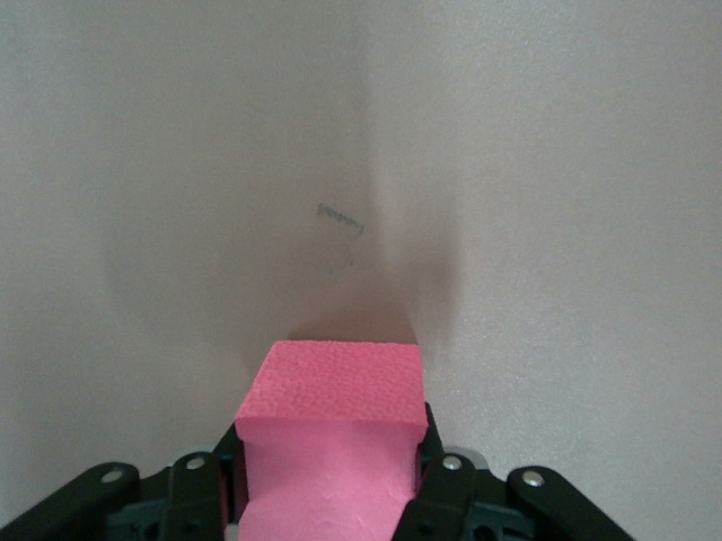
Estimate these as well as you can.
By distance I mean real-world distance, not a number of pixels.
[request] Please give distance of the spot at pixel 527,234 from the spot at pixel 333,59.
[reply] roughly 9.9 centimetres
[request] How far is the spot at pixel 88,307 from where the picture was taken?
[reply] roughly 18.9 centimetres
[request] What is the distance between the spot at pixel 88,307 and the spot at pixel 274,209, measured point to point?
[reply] roughly 9.5 centimetres
